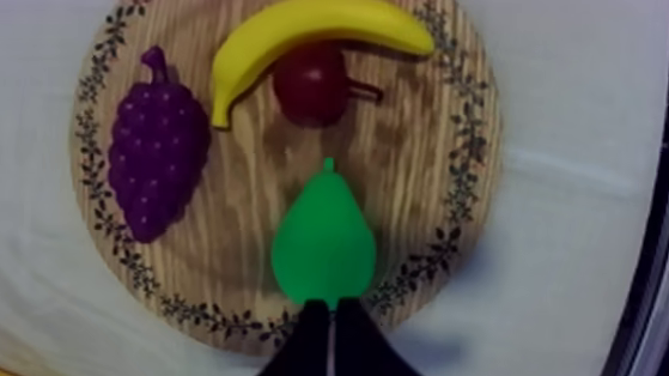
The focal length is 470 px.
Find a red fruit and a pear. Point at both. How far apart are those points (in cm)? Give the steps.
Red fruit: at (312, 85), depth ≈ 28.3 cm
Pear: at (324, 241), depth ≈ 27.8 cm
Offset in the image plane ≈ 9.8 cm
Depth offset = 28.3 - 27.8 = 0.5 cm
Distance = √(offset in the image plane² + depth offset²) = √(9.8² + 0.5²) = 9.8 cm
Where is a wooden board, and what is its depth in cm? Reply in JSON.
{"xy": [413, 146], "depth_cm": 31.4}
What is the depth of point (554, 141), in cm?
30.0
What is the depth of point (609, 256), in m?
0.304
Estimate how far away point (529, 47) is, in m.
0.293
